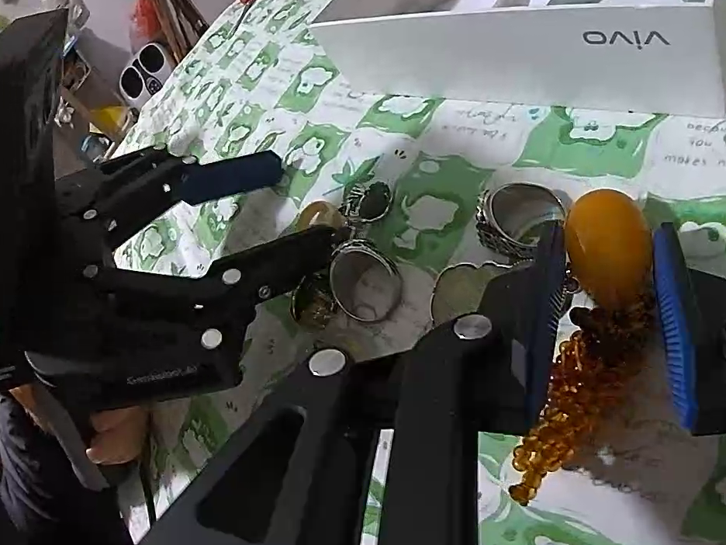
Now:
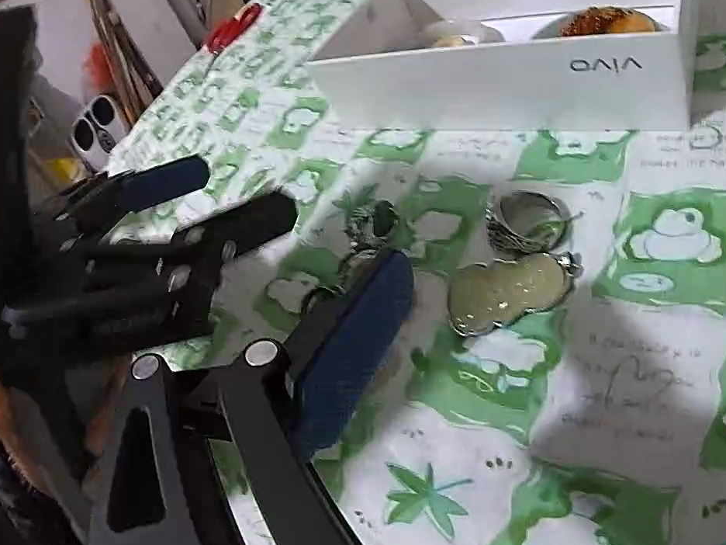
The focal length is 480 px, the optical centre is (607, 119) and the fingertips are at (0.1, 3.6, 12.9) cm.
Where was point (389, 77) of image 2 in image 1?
[393, 41]
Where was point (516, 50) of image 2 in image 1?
[527, 16]
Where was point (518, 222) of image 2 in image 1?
[513, 220]
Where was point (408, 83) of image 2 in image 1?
[413, 48]
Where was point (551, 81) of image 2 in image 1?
[564, 53]
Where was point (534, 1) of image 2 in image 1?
out of view
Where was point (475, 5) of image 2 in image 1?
out of view
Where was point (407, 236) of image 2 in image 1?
[400, 222]
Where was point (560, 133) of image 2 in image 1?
[577, 112]
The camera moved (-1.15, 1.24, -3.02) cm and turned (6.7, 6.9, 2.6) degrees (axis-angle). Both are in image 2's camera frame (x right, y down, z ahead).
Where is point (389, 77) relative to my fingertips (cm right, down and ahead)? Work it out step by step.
Match in image 1: (393, 41)
Lens distortion: large, but it has little effect on this depth
With the camera's turn undone = (393, 41) rotated by (-6.7, -6.9, -2.6) degrees = (320, 106)
Disparity in x = 320 - 389 = -69 px
Pixels from centre = 320 - 607 = -287 px
Depth = (focal length * move right - pixels from centre * move ahead) / disparity = (480 * (-1.15) - (-287) * (-3.02)) / (-69) = (-552 - 866.74) / (-69) = -1418.74 / (-69) = 20.6 cm
Right of the camera: about -10.1 cm
Down from the camera: about -2.0 cm
Offset = (right, down, depth) - fingertips = (-10.1, -2.0, 20.6) - (0.1, 3.6, 12.9) = (-10.2, -5.6, 7.7) cm
Between the fingers? no
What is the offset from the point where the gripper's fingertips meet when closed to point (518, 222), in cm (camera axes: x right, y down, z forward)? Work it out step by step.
Match in image 1: (513, 220)
Lens distortion: small
With the camera's turn undone = (513, 220) rotated by (-6.7, -6.9, -2.6) degrees = (453, 291)
Disparity in y = 291 - 222 = 69 px
Pixels from centre = 291 - 119 = 172 px
Depth = (focal length * move down - pixels from centre * move ahead) / disparity = (480 * 1.24 - 172 * (-3.02)) / 69 = (595.2 - (-519.44)) / 69 = 1114.64 / 69 = 16.2 cm
Right of the camera = (x - centre x) * depth / focal length = (518 - 607) * 16.2 / 480 = -3.0 cm
Down from the camera = (y - centre y) * depth / focal length = (222 - 119) * 16.2 / 480 = 3.5 cm
Offset = (right, down, depth) - fingertips = (-3.0, 3.5, 16.2) - (0.1, 3.6, 12.9) = (-3.1, -0.1, 3.3) cm
Between the fingers? no
